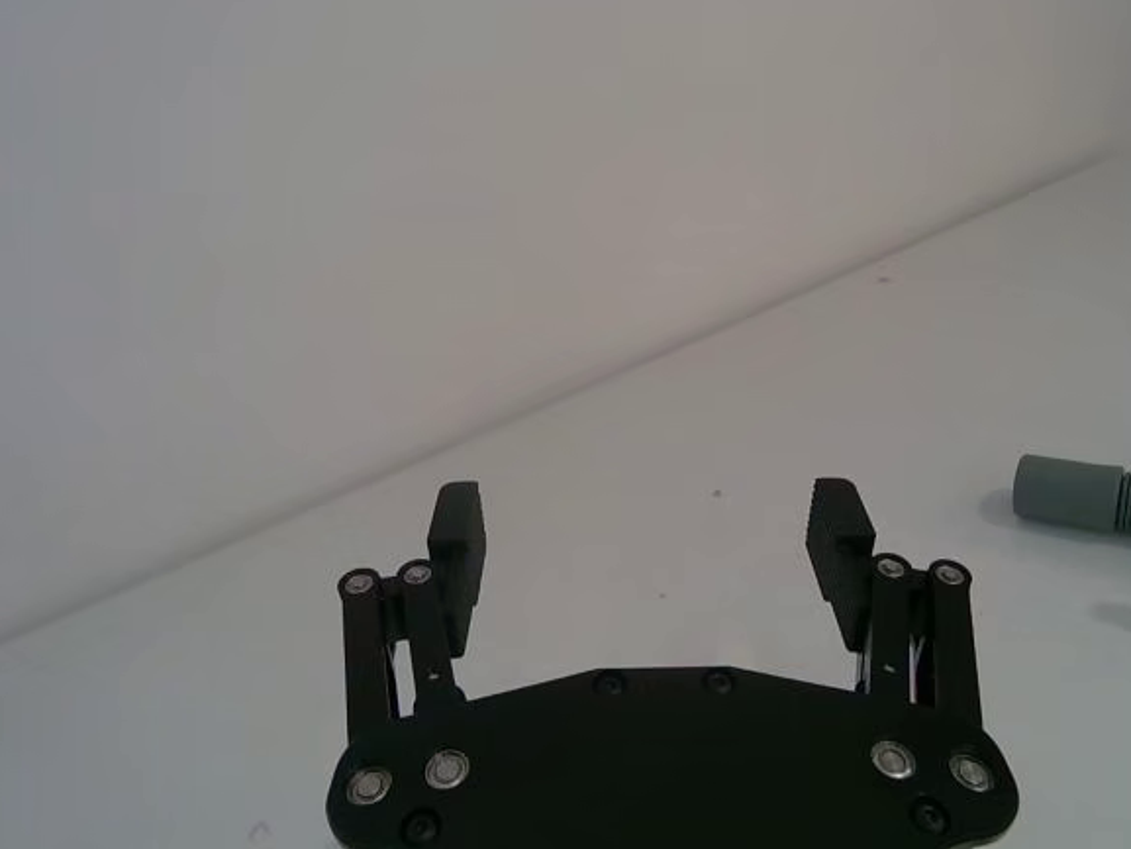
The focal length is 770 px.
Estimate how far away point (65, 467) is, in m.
0.39
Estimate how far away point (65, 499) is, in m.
0.39
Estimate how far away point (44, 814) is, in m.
0.32
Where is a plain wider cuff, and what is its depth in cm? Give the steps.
Location: (1071, 489)
Opposite edges: (1062, 524), (1071, 462)
Span in the image = √((1071 − 1062)² + (524 − 462)²) = 63 px
Real span ≈ 3.0 cm
Depth = focal length × real span ÷ span in the image = 770 × 3.0 ÷ 63 = 36.7 cm
